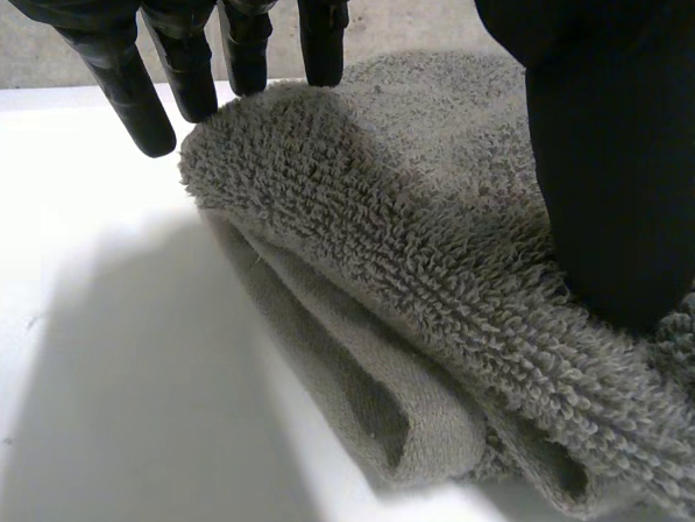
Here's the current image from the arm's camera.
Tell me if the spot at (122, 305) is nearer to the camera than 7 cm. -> No
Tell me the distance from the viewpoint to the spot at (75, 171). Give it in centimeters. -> 27.2 cm
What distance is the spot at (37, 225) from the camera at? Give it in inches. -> 8.1 in
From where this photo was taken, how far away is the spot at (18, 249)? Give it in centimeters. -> 18.6 cm
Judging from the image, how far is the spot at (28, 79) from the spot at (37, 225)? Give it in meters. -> 0.443 m
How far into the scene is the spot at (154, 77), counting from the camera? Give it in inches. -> 22.7 in
